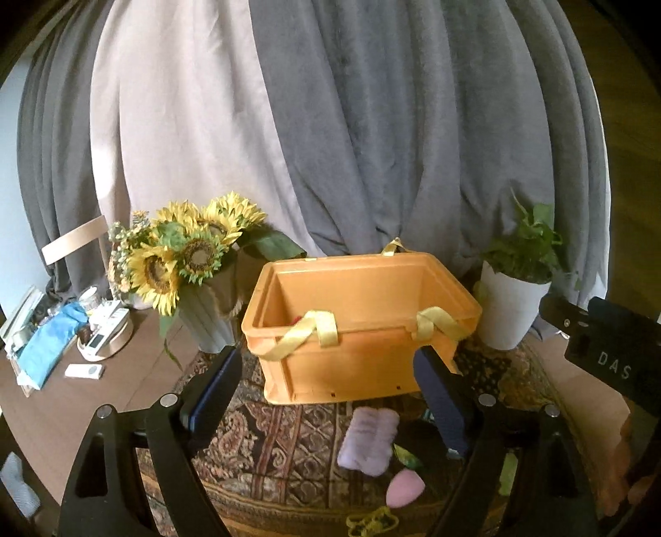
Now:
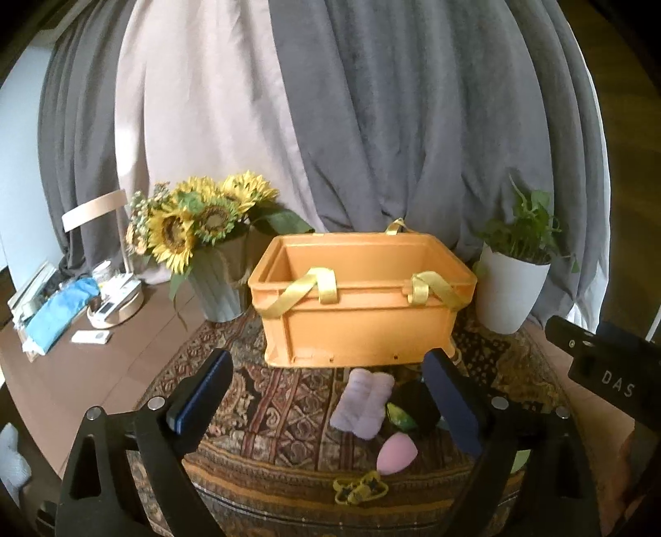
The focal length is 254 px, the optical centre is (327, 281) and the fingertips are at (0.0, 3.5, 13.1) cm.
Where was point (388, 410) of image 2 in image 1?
[395, 450]
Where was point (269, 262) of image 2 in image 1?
[261, 298]
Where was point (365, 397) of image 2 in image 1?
[371, 438]
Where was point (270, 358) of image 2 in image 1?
[270, 395]
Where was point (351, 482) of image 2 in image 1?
[363, 518]
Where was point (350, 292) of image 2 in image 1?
[352, 334]
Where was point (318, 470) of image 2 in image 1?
[330, 507]
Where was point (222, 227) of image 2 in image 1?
[208, 265]
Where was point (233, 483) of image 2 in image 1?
[247, 524]
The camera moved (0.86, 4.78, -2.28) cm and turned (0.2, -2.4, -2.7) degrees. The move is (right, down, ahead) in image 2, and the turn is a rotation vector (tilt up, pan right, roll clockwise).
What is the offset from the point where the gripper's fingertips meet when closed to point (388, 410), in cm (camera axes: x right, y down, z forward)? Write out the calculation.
In image 1: (395, 450)
Lens distortion: too large to triangulate
Depth by eye ~ 23.9 cm
Right of the camera ~ 6.4 cm
Down from the camera ~ 13.7 cm
From the fingertips = (right, down, depth) - fingertips = (6.4, 13.7, 23.9) - (0.0, 3.5, 13.1) = (6.4, 10.2, 10.8) cm
Is that point where the fingertips would close? no
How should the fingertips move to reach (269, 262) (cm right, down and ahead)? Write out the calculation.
In image 1: (261, 298)
Lens distortion: small
With the camera's turn undone = (261, 298) rotated by (-0.2, 2.4, 2.7) degrees = (271, 296)
Shift in y = 296 - 262 = 34 px
Pixels from centre = 296 - 281 = 15 px
Depth = (focal length * move down - pixels from centre * move ahead) / shift = (254 * 4.78 - 15 * (-2.28)) / 34 = (1214.12 - (-34.2)) / 34 = 1248.32 / 34 = 36.7 cm
Right of the camera ~ -8.6 cm
Down from the camera ~ -2.7 cm
From the fingertips = (right, down, depth) - fingertips = (-8.6, -2.7, 36.7) - (0.0, 3.5, 13.1) = (-8.6, -6.2, 23.6) cm
Is that point where the fingertips would close? no
